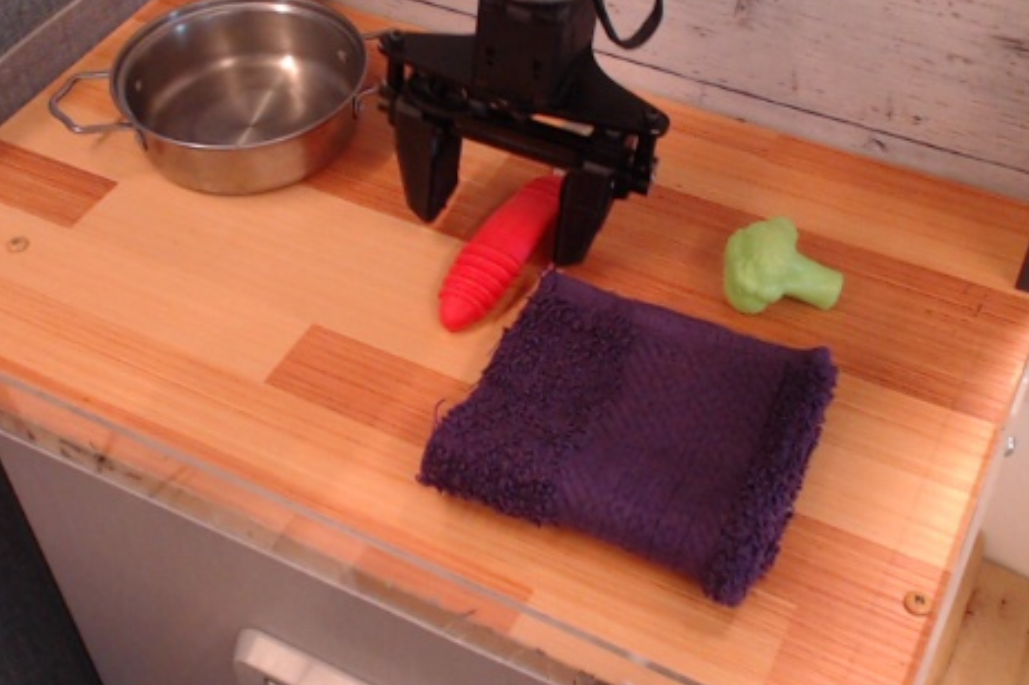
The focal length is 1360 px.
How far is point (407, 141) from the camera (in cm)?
47.1
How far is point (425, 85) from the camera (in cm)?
46.4
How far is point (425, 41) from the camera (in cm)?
46.3
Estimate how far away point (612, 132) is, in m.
0.46
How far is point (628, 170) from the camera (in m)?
0.46
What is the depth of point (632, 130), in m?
0.44
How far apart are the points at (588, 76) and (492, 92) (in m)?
0.04
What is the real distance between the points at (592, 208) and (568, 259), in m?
0.03
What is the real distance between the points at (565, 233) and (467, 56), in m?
0.07
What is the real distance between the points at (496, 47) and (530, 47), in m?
0.01
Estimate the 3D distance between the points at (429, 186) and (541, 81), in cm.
6.8
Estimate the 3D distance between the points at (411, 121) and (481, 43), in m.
0.04
